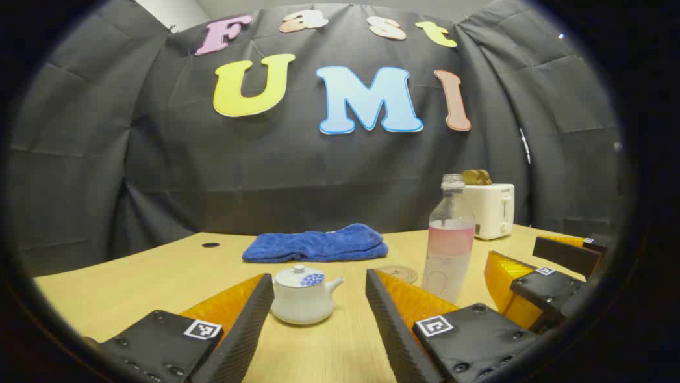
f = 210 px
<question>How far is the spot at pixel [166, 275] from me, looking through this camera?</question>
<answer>Roughly 28.3cm.</answer>
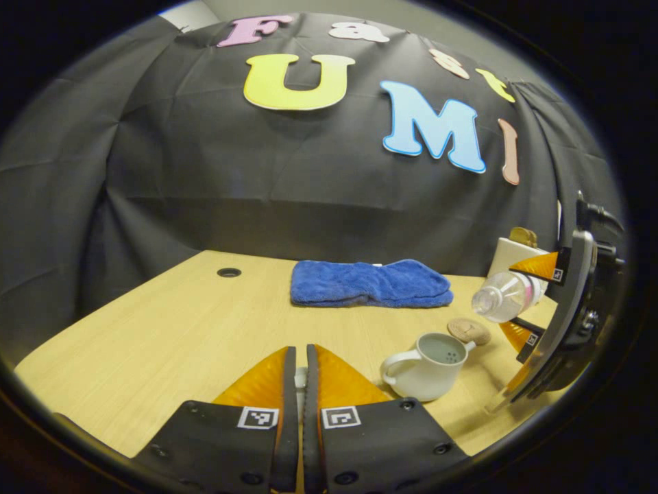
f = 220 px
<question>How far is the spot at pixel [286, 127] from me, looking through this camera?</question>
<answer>Roughly 51.3cm.</answer>
